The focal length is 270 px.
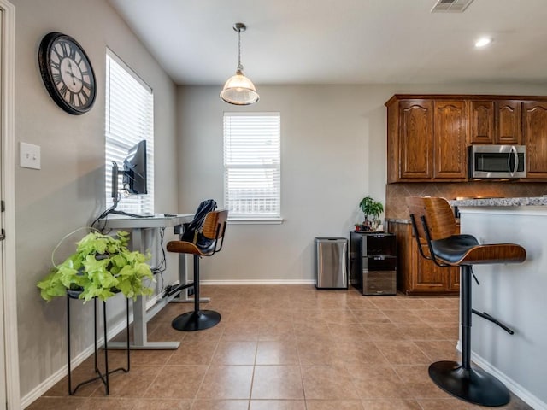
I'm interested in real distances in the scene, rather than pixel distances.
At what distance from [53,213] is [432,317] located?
3274 millimetres

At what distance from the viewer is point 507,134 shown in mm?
3457

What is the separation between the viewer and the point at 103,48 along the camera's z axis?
84.4 inches

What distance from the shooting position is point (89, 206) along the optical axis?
1969mm

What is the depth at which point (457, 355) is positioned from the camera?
6.41 ft

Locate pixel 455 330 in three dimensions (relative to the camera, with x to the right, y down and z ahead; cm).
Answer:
(161, 112, 235)

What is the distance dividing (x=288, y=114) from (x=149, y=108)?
5.90 feet

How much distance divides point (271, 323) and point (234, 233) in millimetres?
1541

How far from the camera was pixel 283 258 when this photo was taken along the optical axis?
376cm

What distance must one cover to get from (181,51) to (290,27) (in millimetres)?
1245

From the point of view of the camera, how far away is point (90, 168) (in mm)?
1979

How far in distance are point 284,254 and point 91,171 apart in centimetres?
252

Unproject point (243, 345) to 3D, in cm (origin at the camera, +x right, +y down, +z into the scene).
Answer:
(-24, 111, 210)

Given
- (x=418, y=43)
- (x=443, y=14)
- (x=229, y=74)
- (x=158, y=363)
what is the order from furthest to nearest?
1. (x=229, y=74)
2. (x=418, y=43)
3. (x=443, y=14)
4. (x=158, y=363)

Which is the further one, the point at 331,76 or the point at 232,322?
the point at 331,76

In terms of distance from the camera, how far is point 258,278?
3750 mm

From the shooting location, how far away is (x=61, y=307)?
170 cm

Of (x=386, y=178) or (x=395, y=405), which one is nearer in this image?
(x=395, y=405)

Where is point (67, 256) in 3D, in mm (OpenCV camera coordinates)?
(-1362, 343, 1763)

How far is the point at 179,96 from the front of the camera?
3773mm

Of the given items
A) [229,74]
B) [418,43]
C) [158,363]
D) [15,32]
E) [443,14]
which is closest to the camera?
[15,32]

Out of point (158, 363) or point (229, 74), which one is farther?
point (229, 74)

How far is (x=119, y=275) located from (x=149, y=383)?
0.74 m
